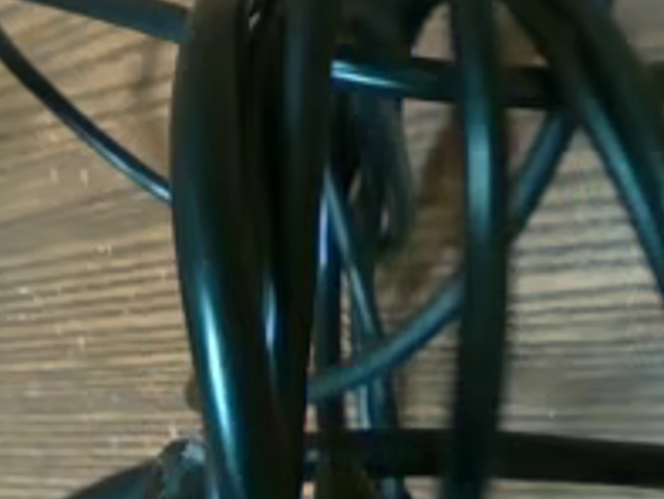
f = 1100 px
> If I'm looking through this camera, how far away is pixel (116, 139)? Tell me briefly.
The depth is 10.8 in.
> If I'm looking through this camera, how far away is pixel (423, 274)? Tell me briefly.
The depth is 8.7 in.
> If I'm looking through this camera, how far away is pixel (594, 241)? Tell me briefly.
The depth is 7.8 in.
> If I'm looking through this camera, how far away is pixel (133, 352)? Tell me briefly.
The depth is 10.8 in.
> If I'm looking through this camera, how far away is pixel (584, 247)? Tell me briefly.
The depth is 7.8 in.
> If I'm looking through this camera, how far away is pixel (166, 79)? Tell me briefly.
The depth is 10.4 in.
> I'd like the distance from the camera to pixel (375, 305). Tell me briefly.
Its depth is about 8.7 in.
